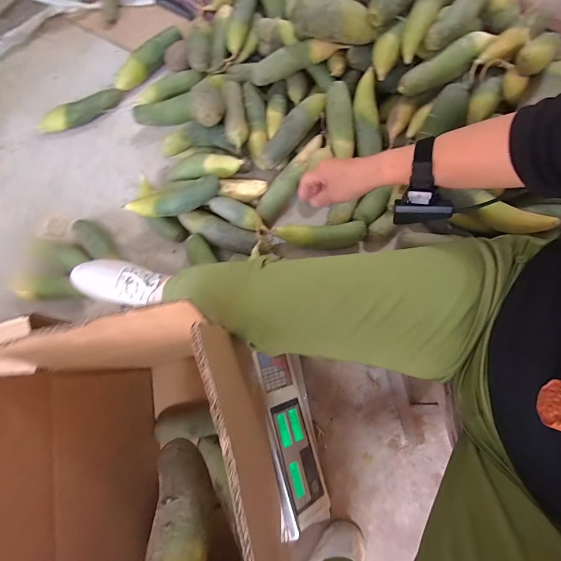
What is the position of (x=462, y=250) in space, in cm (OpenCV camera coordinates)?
(22.2, -3.7, 38.0)

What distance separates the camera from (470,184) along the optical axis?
0.37m

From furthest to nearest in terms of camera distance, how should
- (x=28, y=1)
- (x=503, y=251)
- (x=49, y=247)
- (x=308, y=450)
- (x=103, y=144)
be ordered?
(x=28, y=1) > (x=103, y=144) > (x=49, y=247) > (x=308, y=450) > (x=503, y=251)

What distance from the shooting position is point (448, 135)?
0.36 metres

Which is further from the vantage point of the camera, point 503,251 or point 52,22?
point 52,22

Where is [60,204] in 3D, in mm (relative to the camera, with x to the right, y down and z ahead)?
(-592, -203, 838)

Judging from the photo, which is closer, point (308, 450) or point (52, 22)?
point (308, 450)

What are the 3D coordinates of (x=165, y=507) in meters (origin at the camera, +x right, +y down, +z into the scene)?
(-0.107, 0.209, 0.288)

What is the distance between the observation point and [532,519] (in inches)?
12.01

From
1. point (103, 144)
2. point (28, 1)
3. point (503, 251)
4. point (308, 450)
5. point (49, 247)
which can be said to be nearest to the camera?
point (503, 251)

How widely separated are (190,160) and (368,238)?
0.48 meters

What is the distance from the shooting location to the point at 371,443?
0.65 m

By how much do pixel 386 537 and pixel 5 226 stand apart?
3.687ft

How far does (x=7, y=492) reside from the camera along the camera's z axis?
0.857 feet

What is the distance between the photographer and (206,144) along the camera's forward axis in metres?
0.79

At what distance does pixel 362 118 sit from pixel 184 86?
512 millimetres

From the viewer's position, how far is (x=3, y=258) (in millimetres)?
771

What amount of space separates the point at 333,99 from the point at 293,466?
0.78 metres

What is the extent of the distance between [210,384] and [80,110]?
0.98 m

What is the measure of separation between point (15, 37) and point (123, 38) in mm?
322

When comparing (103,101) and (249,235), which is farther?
(103,101)

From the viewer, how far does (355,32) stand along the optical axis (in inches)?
26.91

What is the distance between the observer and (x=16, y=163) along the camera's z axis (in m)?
0.85
